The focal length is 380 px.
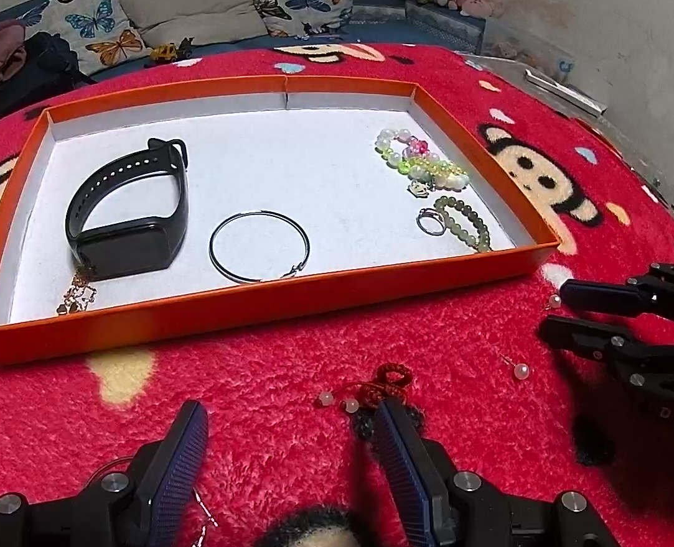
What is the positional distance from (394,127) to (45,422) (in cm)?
30.7

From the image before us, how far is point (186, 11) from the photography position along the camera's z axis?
4.157 feet

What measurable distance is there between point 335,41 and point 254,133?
157.8 cm

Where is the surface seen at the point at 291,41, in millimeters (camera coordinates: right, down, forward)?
(-167, -1030, 1457)

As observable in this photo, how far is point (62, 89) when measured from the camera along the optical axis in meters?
0.896

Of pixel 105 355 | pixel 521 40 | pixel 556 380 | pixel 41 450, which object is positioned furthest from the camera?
pixel 521 40

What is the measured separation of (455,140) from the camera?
276 mm

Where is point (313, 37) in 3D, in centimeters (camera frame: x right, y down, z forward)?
(-7.2, -109.5, 152.8)

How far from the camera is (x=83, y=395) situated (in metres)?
0.125

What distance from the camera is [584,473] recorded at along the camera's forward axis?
0.460 ft

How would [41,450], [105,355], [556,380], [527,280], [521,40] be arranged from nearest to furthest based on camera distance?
[41,450]
[105,355]
[556,380]
[527,280]
[521,40]

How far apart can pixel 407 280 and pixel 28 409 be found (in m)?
0.176

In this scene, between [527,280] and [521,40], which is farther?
[521,40]

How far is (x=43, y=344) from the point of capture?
120 mm

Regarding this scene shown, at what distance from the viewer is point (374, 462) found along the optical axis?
0.437 ft

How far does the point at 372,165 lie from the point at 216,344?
0.535 feet

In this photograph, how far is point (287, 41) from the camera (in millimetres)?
1442

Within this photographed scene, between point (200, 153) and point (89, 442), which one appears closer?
point (89, 442)

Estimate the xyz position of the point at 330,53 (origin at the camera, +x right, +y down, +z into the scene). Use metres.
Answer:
(-0.001, -0.266, 0.408)

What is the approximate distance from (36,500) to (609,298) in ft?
1.001

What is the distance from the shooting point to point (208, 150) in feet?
0.768

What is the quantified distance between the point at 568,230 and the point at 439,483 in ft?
0.862

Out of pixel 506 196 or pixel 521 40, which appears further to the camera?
pixel 521 40
